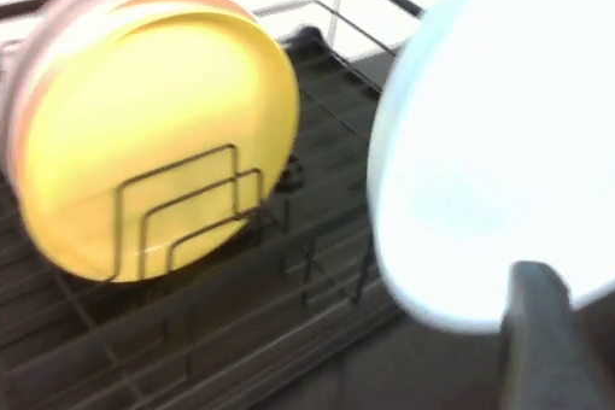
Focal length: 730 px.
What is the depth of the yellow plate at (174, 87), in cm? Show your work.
Physical size: about 19.0 cm
Opposite edges: (54, 261), (255, 25)
Size in the image = sqrt((255 - 54)^2 + (261 - 25)^2) = 310 px
Depth = focal length * physical size / size in the image = 730 * 19.0 / 310 = 44.7 cm
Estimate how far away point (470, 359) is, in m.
0.520
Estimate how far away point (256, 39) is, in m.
0.484
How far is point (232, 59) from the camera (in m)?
0.495
